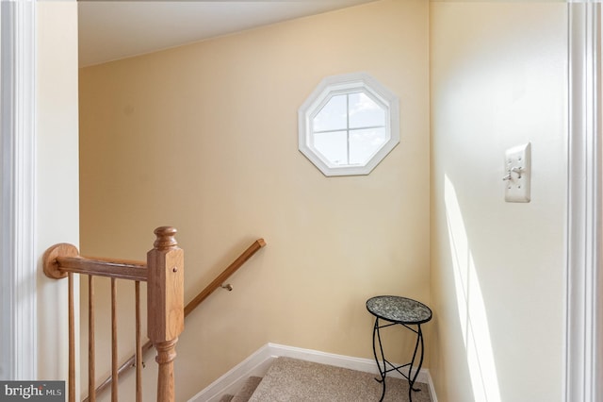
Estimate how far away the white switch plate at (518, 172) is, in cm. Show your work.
Edges: (516, 145), (516, 202)
Physical size ≈ 12.6 cm
Size in pixels = 202 − 145 = 57 px
Focal length ≈ 250 px
Depth = focal length × physical size ÷ size in pixels = 250 × 12.6 ÷ 57 = 55.3 cm
